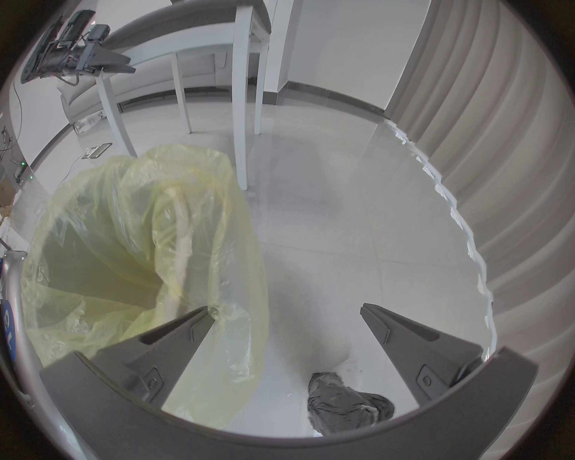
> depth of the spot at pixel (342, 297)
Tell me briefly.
Around 31.8 centimeters.
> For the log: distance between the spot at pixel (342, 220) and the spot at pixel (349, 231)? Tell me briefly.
I get 3.8 centimeters.
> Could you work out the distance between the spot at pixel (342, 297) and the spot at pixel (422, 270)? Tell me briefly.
Straight line: 31.2 centimeters.
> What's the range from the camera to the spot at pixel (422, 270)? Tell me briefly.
Roughly 38.7 centimeters from the viewpoint.
